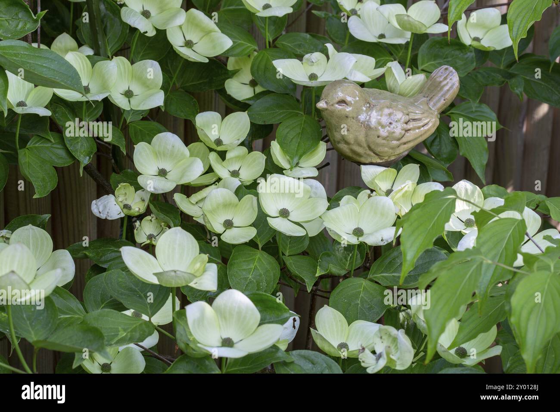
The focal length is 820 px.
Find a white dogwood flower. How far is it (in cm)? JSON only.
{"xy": [231, 326], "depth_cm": 76.6}
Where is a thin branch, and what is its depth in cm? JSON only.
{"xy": [154, 354], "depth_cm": 85.4}
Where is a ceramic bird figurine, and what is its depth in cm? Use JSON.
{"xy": [384, 117], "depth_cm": 96.6}
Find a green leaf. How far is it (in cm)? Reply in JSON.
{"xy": [424, 225], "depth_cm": 71.6}
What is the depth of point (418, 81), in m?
1.027
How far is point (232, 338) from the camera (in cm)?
76.4
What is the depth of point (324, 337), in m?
0.848
